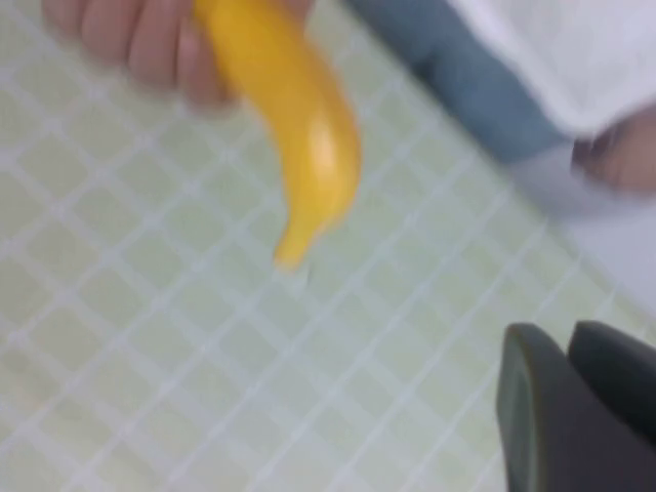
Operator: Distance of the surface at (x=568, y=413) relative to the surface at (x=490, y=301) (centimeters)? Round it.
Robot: About 49 centimeters apart.
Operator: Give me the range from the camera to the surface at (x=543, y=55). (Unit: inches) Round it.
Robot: Close to 19 inches.
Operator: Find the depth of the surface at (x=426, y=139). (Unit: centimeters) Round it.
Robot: Estimated at 56 centimeters.
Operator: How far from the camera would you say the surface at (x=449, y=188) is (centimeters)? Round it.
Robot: Looks like 56 centimeters.
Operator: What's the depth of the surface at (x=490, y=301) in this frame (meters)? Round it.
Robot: Estimated at 0.56 meters.
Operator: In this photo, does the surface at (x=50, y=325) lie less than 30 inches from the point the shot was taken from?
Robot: Yes
